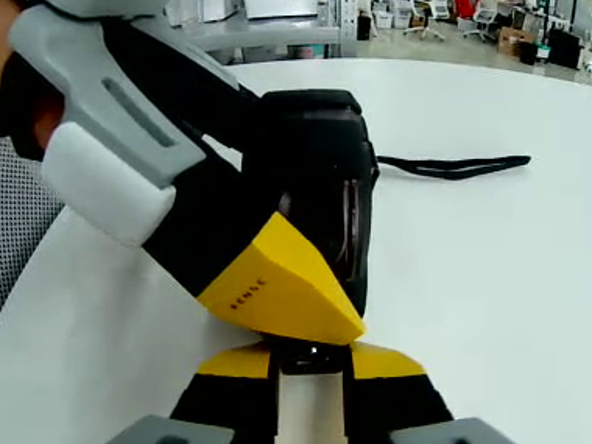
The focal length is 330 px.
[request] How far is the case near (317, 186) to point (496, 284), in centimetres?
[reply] 11.5 cm.
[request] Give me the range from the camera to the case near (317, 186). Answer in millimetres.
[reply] 100 mm.
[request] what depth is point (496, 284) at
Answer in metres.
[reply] 0.145 m.
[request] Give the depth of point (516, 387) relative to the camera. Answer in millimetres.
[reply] 105 mm.
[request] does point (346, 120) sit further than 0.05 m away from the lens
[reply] Yes.
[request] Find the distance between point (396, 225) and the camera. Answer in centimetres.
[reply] 18.4 cm.
